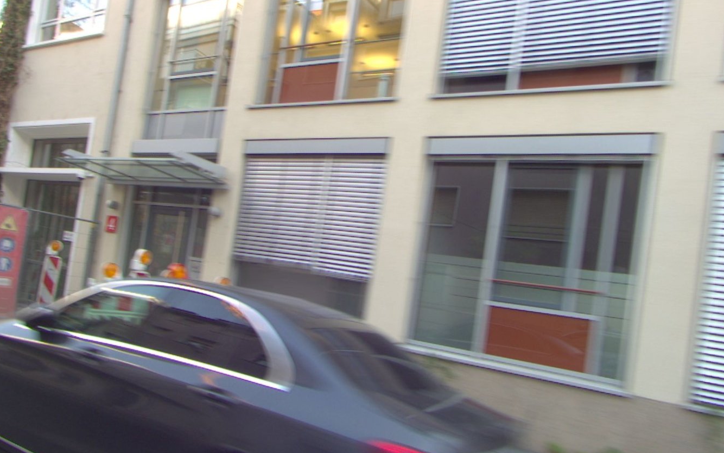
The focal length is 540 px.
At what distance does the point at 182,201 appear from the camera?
11329 millimetres

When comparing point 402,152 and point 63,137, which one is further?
point 63,137

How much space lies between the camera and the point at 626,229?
11436 mm

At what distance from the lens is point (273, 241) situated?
26.7 feet

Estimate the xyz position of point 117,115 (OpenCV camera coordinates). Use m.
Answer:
(-4.78, -2.07, 10.33)

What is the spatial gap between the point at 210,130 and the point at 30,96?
5.74m

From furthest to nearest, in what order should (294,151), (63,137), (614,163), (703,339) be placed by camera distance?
(63,137) → (294,151) → (614,163) → (703,339)

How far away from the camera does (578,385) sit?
5.83 meters

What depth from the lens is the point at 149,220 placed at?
967 cm

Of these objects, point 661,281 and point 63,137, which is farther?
point 63,137

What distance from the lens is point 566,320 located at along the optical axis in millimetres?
6259

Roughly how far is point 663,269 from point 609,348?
0.98m

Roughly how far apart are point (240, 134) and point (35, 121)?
20.3 feet

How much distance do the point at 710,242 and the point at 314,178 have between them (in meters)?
4.89

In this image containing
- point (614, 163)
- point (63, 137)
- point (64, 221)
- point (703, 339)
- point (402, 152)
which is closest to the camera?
point (703, 339)

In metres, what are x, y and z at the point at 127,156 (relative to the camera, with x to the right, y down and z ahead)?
(-4.44, -1.26, 9.96)

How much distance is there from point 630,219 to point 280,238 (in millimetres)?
7088

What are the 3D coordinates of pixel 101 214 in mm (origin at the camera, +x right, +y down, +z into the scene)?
(-5079, -228, 10140)

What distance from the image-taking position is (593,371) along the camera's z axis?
5995mm

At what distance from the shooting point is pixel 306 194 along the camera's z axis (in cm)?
798

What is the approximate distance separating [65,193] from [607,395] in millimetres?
11141

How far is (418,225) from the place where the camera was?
23.5ft

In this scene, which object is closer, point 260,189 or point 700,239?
point 700,239
